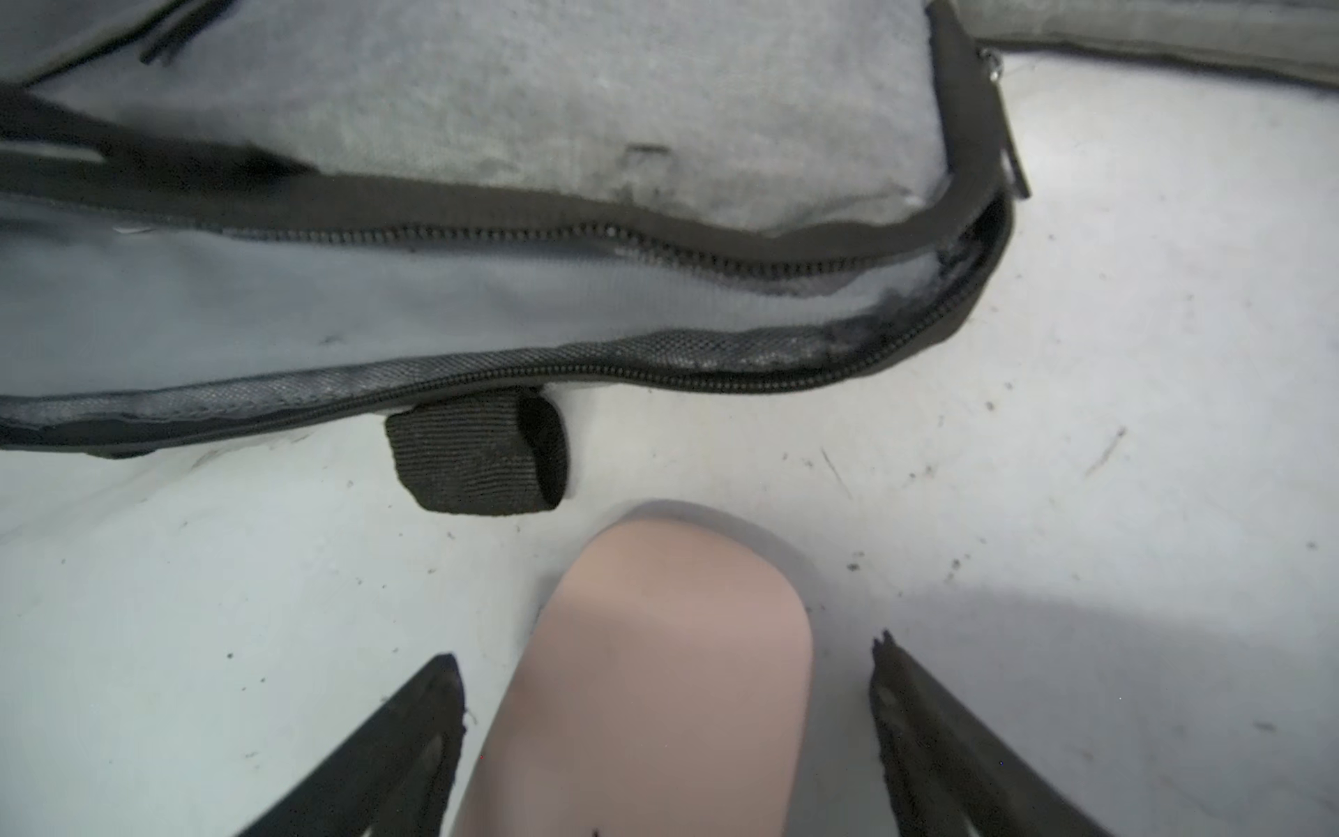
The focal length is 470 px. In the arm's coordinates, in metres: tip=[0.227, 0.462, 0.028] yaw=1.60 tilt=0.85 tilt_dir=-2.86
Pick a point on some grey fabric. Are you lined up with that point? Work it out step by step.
Grey fabric: pixel (750, 114)
Where the gripper would land, going straight down: (680, 671)
Offset right in the picture ≈ 0.026 m
Offset up in the picture ≈ 0.092 m
Picture right, in the arm's axes = (cos(yaw), sin(yaw)) = (cos(1.60), sin(1.60)) = (-0.029, 1.000)
Picture up, in the arm's axes = (-sin(yaw), cos(yaw)) = (-1.000, -0.029)
Move = offset right · picture right + offset up · picture up = 0.026 · (-0.029, 1.000) + 0.092 · (-1.000, -0.029) = (-0.093, 0.023) m
Goal = tip + move = (0.227, 0.462) + (-0.093, 0.023) = (0.134, 0.485) m
Length of the move = √((-0.093)² + 0.023²) = 0.096 m
Lined up (within 0.02 m)? 0.096 ≥ 0.02, so no
